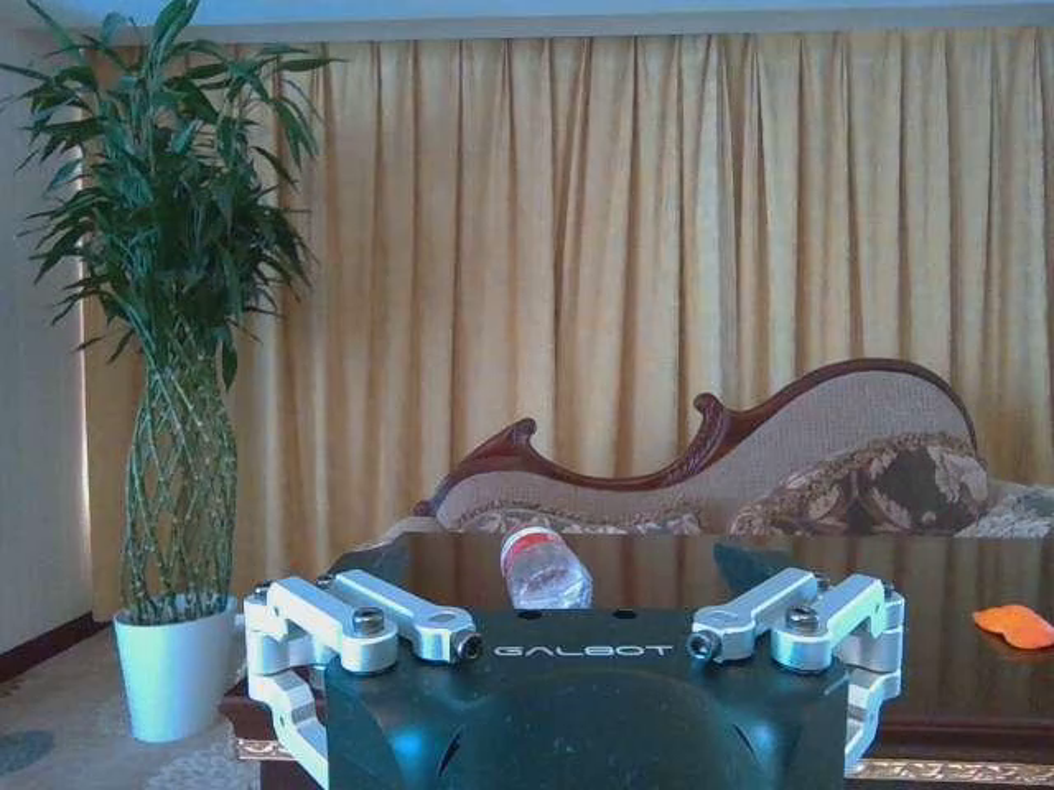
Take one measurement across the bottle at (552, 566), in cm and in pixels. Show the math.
Physical size ≈ 6.8 cm
Edge pixels: (501, 566), (583, 566)
Size in the image = 583 - 501 = 82 px
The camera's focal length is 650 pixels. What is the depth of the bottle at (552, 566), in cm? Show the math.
Depth = focal length * physical size / size in the image = 650 * 6.8 / 82 = 53.9 cm
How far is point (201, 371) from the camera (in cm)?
192.1
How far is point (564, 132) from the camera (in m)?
2.521
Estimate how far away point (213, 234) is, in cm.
182.8
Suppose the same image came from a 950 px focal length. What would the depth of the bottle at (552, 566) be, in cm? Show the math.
Depth = focal length * physical size / size in the image = 950 * 6.8 / 82 = 78.8 cm
